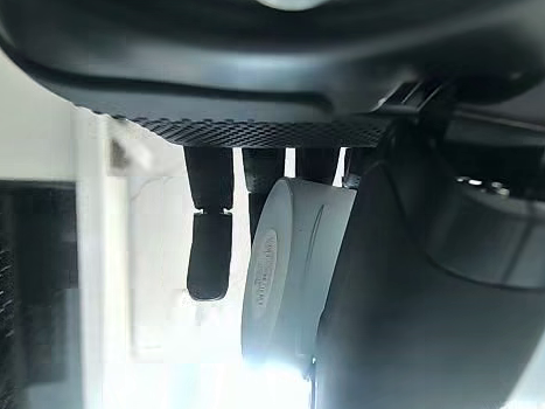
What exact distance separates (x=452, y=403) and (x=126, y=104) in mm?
78

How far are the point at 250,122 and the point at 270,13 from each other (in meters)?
0.029

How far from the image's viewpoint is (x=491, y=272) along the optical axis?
0.164ft

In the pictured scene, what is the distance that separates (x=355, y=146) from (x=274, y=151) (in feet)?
0.140

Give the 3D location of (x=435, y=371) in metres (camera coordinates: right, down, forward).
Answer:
(0.028, 0.029, 0.060)

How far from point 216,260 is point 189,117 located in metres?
0.097

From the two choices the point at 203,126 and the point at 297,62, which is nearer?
the point at 297,62

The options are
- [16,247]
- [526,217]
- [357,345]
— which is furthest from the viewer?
[16,247]

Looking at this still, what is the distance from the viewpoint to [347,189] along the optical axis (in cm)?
10.3

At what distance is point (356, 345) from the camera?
0.067 m

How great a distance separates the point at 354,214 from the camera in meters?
0.068

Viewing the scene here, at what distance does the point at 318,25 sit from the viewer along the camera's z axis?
0.045 m

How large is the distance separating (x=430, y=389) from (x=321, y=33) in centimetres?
6.1

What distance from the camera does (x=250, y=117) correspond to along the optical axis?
65mm

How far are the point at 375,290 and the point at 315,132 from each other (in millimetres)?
45

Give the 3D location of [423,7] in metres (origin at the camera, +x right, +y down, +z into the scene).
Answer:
(0.018, -0.023, 0.041)

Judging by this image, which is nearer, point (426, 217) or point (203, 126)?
point (426, 217)

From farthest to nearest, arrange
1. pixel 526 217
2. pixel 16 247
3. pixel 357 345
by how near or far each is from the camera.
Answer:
1. pixel 16 247
2. pixel 357 345
3. pixel 526 217

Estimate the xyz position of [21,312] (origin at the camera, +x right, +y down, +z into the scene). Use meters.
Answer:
(-0.510, 0.221, 0.753)

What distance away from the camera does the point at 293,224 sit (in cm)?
9.7

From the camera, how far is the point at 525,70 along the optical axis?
0.159 ft

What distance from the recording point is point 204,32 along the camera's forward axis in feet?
0.155

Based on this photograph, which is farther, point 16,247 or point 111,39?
point 16,247
